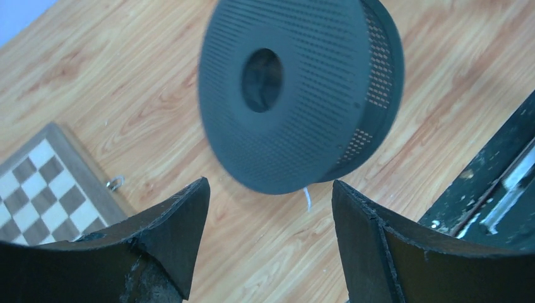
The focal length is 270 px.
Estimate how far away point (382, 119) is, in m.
0.219
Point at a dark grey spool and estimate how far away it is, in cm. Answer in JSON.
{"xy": [301, 72], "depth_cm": 20.5}
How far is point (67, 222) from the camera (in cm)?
34.9
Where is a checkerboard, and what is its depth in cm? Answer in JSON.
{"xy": [49, 211], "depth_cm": 35.8}
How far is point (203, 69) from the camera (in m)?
0.295
